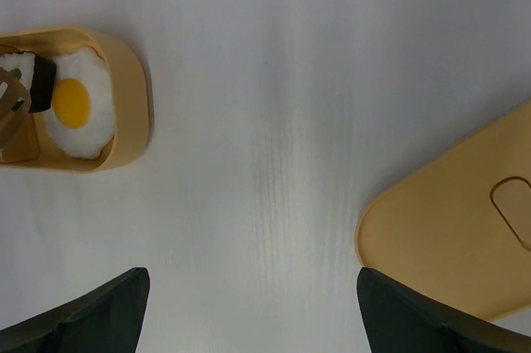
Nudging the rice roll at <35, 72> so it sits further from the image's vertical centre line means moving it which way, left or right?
left
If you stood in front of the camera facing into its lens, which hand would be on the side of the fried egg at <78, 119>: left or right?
right
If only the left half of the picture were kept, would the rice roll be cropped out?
no
